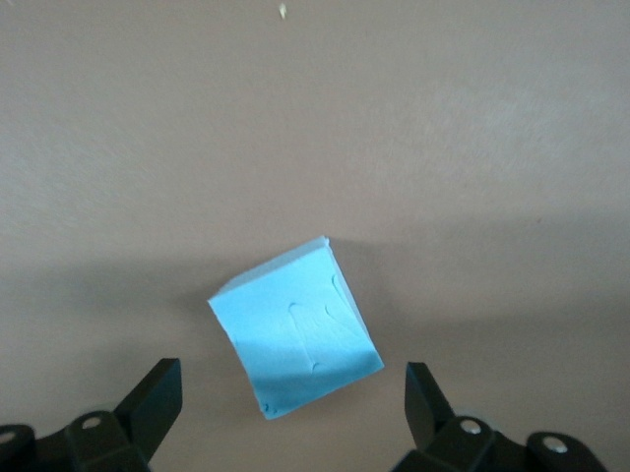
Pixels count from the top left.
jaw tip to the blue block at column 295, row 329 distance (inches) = 1.0
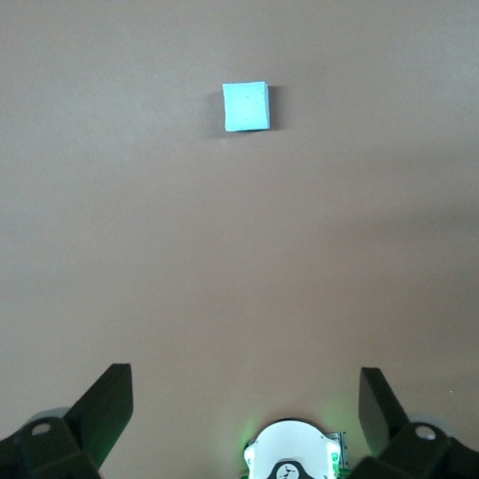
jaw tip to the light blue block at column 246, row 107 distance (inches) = 17.3
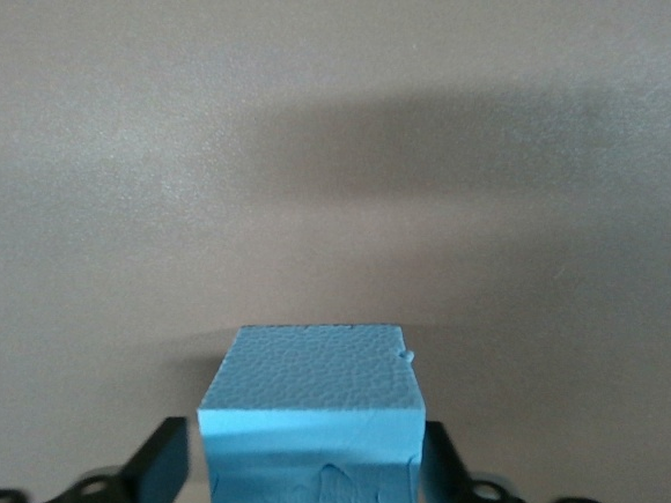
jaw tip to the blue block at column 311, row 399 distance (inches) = 2.3
